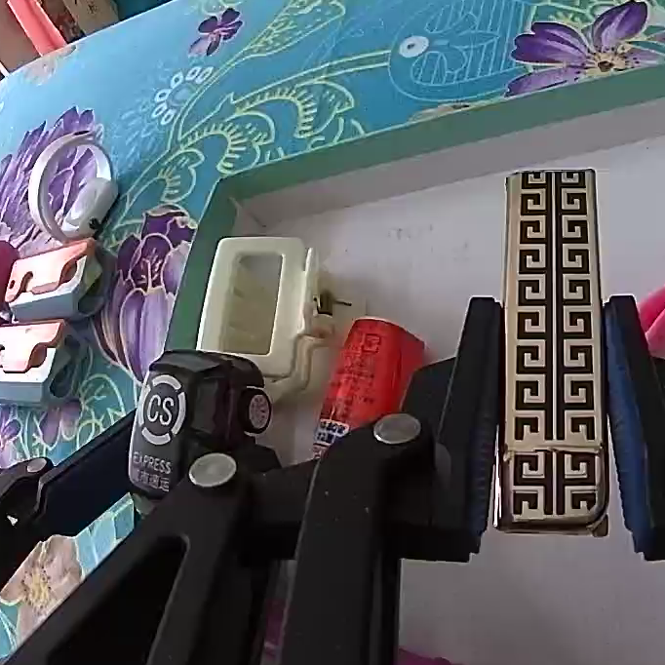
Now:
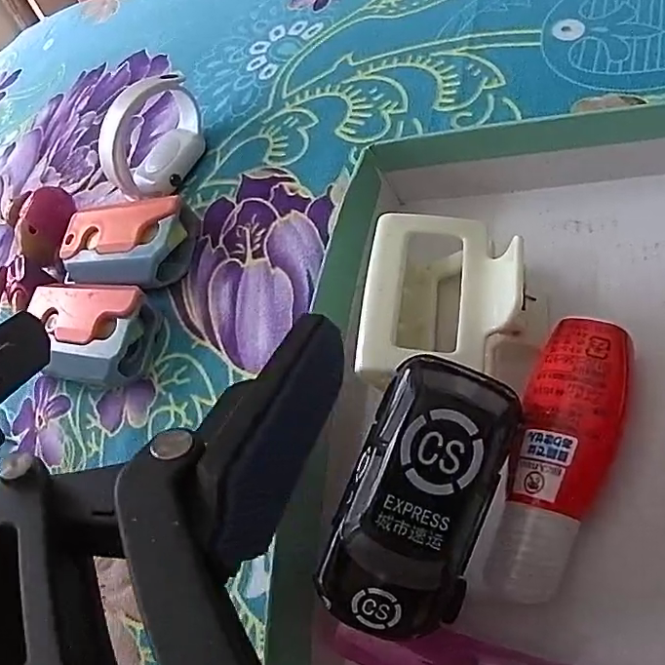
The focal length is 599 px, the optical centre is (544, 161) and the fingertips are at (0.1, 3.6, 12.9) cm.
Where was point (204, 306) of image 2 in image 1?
[117, 332]
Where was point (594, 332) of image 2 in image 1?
[371, 329]
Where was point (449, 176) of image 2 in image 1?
[296, 198]
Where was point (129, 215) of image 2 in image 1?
[55, 258]
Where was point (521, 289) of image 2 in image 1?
[315, 295]
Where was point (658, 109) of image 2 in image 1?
[473, 112]
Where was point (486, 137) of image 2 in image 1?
[318, 159]
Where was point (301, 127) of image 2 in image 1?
[191, 165]
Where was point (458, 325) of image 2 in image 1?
[274, 331]
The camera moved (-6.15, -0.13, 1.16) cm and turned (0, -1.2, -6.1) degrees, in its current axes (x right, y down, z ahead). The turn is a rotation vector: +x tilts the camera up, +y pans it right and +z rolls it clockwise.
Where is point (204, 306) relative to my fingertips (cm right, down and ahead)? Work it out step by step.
Same point in image 1: (117, 332)
Lens distortion: too large to triangulate
Depth by eye ~ 20.4 cm
Right of the camera ~ -13.4 cm
Down from the camera ~ 5.7 cm
Offset = (right, down, depth) - fingertips = (-13.4, 5.7, 20.4) - (0.1, 3.6, 12.9) = (-13.5, 2.1, 7.5) cm
Would the fingertips close on that exact spot? no
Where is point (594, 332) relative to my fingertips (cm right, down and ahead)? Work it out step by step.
Same point in image 1: (371, 329)
Lens distortion: large, but it has little effect on this depth
Without the rotation = (371, 329) rotated by (0, 1.2, 6.1) degrees = (368, 309)
Disparity in x = 368 - 594 = -226 px
Pixels from centre = 368 - 544 = -176 px
Depth = (focal length * move right - pixels from centre * move ahead) / disparity = (599 * (-6.15) - (-176) * 1.16) / (-226) = (-3683.85 - (-204.16)) / (-226) = -3479.69 / (-226) = 15.4 cm
Right of the camera = (x - centre x) * depth / focal length = (594 - 544) * 15.4 / 599 = 1.3 cm
Down from the camera = (y - centre y) * depth / focal length = (332 - 161) * 15.4 / 599 = 4.4 cm
Offset = (right, down, depth) - fingertips = (1.3, 4.4, 15.4) - (0.1, 3.6, 12.9) = (1.2, 0.8, 2.5) cm
Would the fingertips close on that exact spot? no
